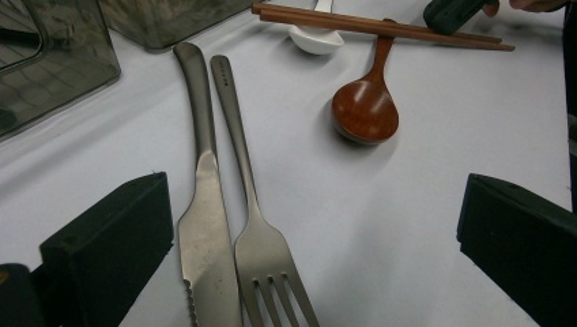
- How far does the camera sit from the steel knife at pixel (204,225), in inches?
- It's 5.1 in away.
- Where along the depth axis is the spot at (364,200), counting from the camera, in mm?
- 151 mm.
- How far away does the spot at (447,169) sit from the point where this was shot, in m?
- Estimated at 0.173 m.
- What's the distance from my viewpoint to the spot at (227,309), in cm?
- Close to 10.8 cm.
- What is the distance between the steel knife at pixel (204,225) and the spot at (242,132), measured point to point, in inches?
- Approximately 2.3 in.
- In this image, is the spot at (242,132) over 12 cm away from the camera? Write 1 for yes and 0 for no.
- 1
